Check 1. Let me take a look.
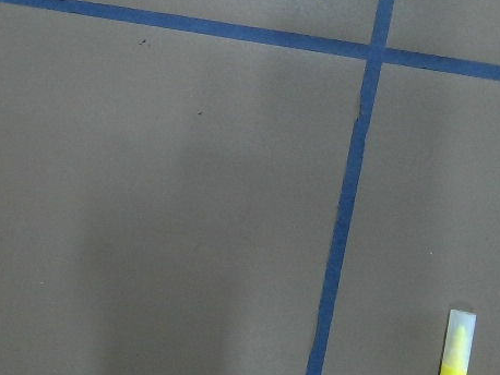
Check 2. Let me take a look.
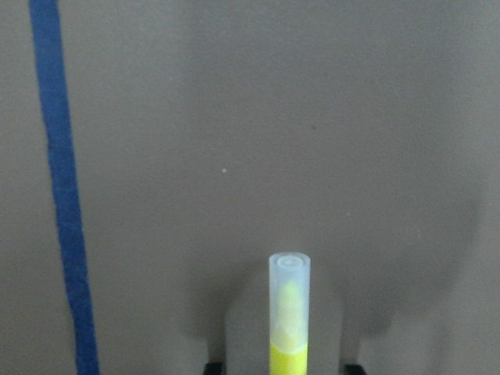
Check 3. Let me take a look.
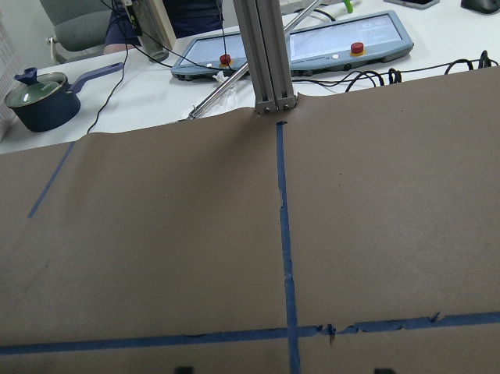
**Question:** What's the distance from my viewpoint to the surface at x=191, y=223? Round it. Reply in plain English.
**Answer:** Approximately 48 centimetres.

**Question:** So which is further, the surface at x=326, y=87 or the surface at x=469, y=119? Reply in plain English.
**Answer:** The surface at x=326, y=87 is further.

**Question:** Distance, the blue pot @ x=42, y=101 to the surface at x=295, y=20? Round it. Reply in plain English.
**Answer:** 71 centimetres or so.

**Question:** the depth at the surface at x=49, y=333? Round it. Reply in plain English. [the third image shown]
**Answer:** Depth: 40 centimetres.

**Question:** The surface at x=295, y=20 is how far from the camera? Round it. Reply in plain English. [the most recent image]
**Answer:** The depth is 101 centimetres.

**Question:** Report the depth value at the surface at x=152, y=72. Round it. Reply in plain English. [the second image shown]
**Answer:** Close to 13 centimetres.

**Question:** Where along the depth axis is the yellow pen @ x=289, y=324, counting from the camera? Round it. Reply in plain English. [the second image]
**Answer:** About 14 centimetres from the camera.

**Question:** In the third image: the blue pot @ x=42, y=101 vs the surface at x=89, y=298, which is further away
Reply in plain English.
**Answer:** Farther: the blue pot @ x=42, y=101

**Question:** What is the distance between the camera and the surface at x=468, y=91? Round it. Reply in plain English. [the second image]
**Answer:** 13 centimetres, roughly.

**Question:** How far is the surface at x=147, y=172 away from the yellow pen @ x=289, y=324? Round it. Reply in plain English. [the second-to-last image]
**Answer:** roughly 8 centimetres

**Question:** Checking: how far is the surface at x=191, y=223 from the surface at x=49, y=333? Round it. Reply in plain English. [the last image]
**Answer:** It's about 20 centimetres.

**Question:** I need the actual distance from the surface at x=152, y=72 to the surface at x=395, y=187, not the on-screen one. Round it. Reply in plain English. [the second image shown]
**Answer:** Looks like 10 centimetres.

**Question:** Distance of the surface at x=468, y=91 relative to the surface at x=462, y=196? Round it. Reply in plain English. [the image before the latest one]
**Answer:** About 4 centimetres apart.

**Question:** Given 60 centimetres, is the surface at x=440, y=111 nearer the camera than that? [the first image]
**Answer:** yes

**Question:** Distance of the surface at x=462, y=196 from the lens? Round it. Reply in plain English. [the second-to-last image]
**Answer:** Approximately 14 centimetres.

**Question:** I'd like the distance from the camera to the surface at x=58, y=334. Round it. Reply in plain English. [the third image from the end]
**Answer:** About 35 centimetres.

